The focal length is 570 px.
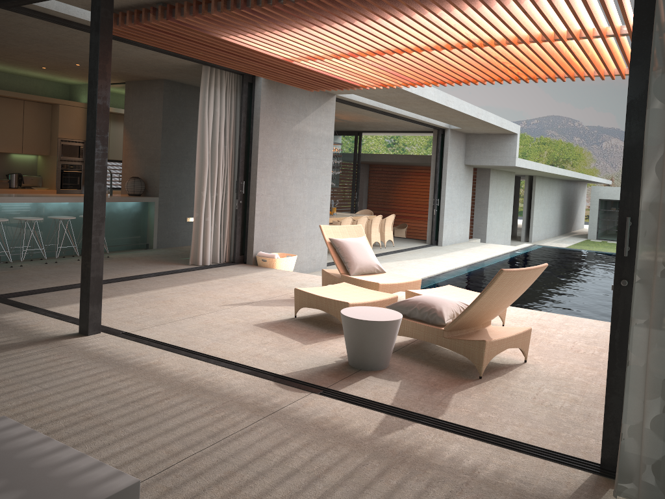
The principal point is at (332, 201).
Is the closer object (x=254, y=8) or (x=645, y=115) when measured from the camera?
(x=645, y=115)

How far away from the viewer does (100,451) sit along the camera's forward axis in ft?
9.12

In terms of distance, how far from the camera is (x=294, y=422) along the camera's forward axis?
10.6 feet

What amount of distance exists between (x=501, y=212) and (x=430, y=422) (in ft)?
60.4

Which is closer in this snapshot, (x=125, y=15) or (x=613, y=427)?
(x=613, y=427)

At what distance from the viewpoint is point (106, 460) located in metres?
2.70

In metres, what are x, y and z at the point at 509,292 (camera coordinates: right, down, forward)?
(1.36, 0.70, 4.41)

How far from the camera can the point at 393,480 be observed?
2.66m

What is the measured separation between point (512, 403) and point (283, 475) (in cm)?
178

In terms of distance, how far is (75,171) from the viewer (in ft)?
35.6

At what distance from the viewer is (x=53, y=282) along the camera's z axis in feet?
21.9

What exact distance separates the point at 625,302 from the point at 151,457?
242 cm

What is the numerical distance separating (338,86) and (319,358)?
500 cm

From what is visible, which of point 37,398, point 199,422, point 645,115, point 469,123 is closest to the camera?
point 645,115

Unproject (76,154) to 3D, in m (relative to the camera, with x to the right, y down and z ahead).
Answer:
(-4.84, -0.89, 10.87)

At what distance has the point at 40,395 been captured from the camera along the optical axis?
3.42 metres

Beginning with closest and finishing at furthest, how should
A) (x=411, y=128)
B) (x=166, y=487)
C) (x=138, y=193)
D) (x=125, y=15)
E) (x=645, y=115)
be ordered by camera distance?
(x=166, y=487), (x=645, y=115), (x=125, y=15), (x=138, y=193), (x=411, y=128)

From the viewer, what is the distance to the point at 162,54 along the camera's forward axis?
781 centimetres

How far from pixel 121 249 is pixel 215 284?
10.5 ft

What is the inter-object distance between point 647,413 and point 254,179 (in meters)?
7.05

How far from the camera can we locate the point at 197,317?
553 centimetres

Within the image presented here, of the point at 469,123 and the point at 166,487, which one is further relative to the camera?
the point at 469,123

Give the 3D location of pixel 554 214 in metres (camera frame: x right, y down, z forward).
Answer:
(11.42, 0.66, 29.55)
